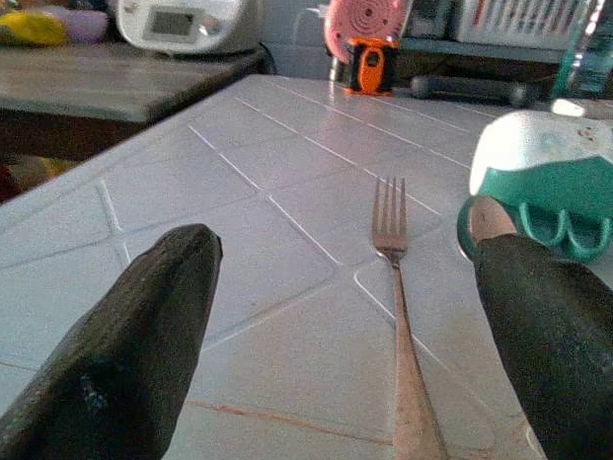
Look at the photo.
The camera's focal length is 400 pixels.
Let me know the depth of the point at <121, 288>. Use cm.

6.9 centimetres

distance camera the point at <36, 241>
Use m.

0.232 metres

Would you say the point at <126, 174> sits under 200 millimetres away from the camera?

No

